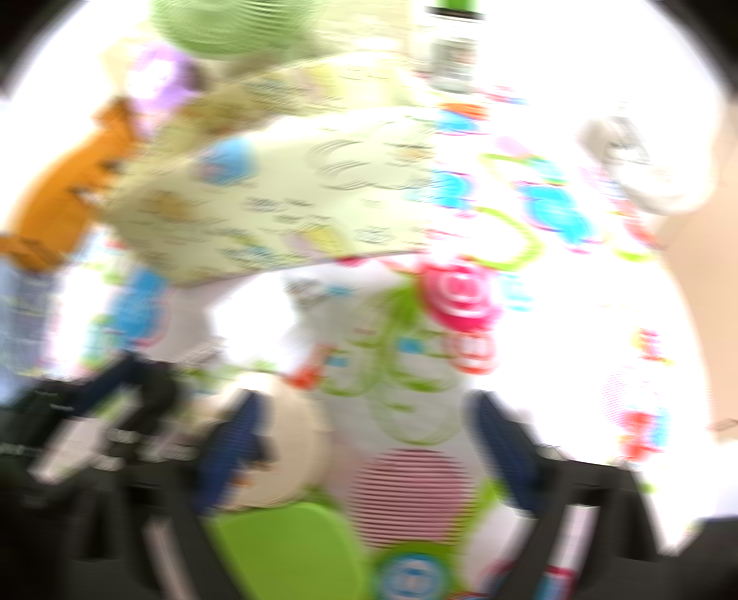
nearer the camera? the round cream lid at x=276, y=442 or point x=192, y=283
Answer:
The nearer one is the round cream lid at x=276, y=442.
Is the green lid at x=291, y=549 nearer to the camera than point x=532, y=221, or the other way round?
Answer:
The green lid at x=291, y=549, I think.
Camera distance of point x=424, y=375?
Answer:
Its depth is about 14.6 centimetres.
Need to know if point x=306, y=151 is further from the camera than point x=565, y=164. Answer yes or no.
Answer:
no
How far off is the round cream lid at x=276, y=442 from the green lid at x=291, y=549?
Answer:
Approximately 6.1 centimetres.
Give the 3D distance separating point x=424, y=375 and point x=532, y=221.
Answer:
Best guess: 14.9 centimetres.
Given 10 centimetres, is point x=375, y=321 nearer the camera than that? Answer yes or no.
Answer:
no
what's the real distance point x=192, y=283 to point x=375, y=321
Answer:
That's roughly 14.4 centimetres.
